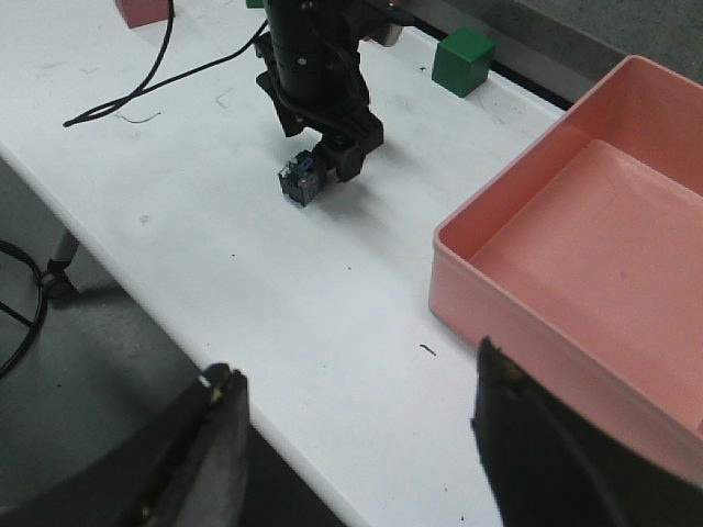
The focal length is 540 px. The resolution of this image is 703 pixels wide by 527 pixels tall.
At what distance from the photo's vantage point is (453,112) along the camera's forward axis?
617mm

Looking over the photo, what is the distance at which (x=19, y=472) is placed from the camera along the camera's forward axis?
1089 mm

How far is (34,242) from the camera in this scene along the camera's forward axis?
1.42m

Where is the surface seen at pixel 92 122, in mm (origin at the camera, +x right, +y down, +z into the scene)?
(-272, -137, 582)

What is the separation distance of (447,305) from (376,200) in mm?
150

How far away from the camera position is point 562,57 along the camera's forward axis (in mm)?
583

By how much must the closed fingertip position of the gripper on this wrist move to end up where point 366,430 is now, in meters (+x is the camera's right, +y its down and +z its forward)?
(0.011, 0.104, 0.292)

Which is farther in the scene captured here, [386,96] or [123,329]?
[123,329]

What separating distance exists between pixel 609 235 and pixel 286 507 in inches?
33.78

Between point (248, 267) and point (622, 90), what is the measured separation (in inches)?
15.70

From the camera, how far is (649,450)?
1.187ft

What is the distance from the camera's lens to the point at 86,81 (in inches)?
24.36

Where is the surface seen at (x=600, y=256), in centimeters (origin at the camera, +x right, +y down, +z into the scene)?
(23.3, 0.5, 50.3)

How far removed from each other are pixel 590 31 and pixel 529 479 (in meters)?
0.57

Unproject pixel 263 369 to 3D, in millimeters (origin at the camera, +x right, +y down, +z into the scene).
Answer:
(-68, 95, 433)

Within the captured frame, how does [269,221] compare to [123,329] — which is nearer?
[269,221]

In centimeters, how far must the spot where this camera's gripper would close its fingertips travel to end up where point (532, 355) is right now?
30.7

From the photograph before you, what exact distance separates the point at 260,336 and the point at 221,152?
219 millimetres

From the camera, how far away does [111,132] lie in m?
0.57

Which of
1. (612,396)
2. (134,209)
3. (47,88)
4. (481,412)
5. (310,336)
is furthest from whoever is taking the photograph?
(47,88)

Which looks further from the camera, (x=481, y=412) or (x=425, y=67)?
(x=425, y=67)

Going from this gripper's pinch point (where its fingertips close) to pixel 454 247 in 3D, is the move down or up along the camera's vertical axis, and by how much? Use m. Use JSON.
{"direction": "up", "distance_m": 0.035}

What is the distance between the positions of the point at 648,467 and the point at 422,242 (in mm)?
442

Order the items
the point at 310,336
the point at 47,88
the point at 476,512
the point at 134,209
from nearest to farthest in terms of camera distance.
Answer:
the point at 476,512 < the point at 310,336 < the point at 134,209 < the point at 47,88

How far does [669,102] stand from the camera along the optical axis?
515 millimetres

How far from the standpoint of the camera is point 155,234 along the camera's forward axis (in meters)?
0.50

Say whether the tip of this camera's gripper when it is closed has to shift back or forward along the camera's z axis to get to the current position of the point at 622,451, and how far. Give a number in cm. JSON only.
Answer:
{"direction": "back", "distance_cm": 4.1}
